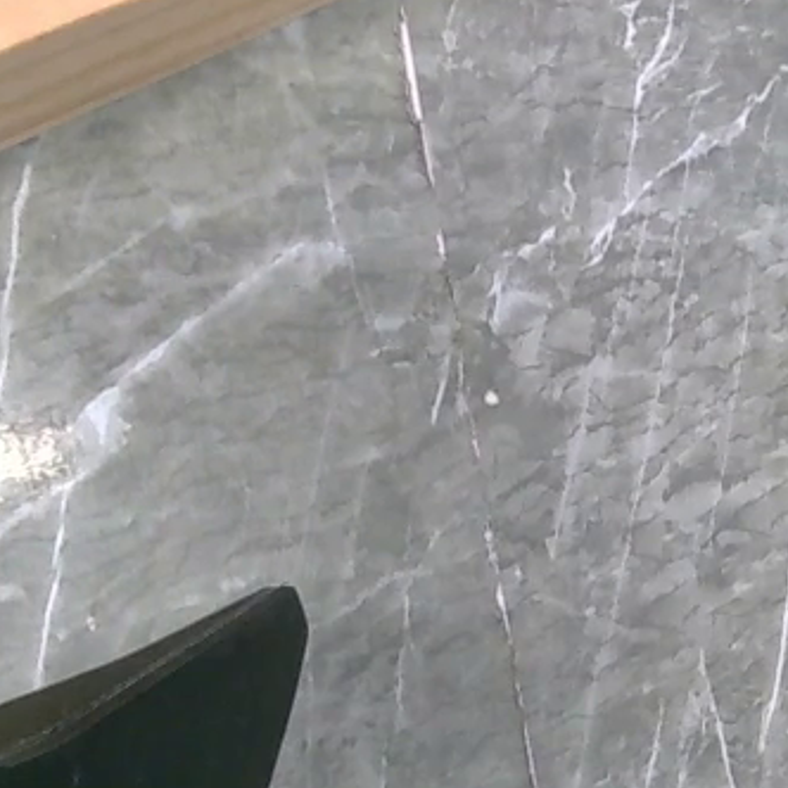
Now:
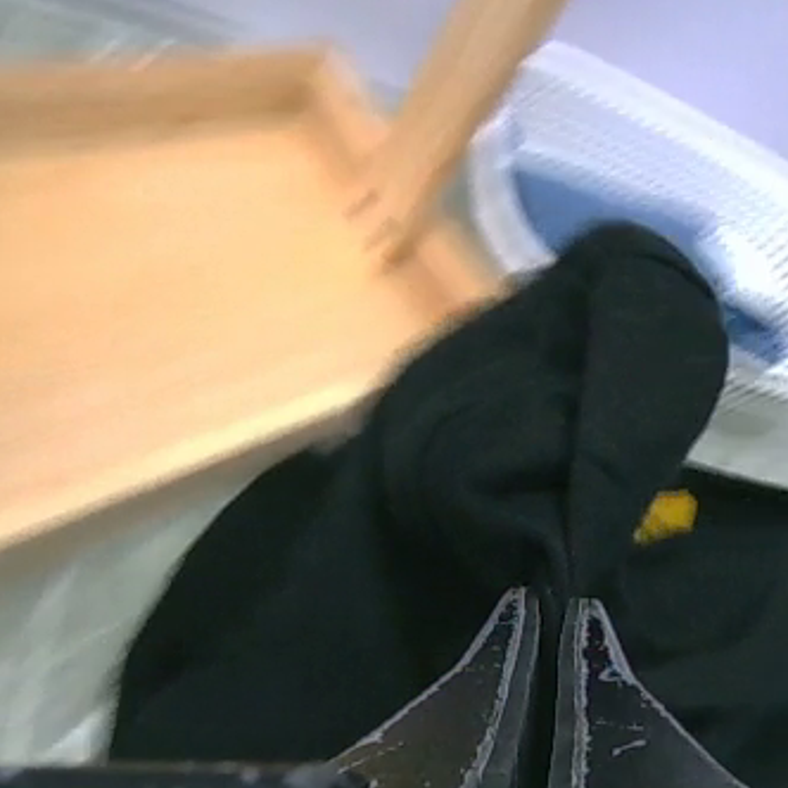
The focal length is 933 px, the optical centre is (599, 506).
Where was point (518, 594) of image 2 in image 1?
moved
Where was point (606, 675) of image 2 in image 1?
on the gripper
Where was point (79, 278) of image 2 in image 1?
out of view
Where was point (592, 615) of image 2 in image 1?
on the gripper
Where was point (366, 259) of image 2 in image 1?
out of view
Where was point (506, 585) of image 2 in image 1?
moved
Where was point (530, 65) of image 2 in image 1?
out of view
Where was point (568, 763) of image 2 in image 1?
on the gripper
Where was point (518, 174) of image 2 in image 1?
out of view
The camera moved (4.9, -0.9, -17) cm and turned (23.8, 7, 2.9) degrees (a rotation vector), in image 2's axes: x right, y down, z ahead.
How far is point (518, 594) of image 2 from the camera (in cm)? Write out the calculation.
Match in image 1: it moved, so can't triangulate
Depth by eye: about 14.1 cm
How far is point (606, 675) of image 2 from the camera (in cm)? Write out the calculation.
Match in image 1: it moves with the camera, so can't triangulate
Depth by eye: about 10.5 cm
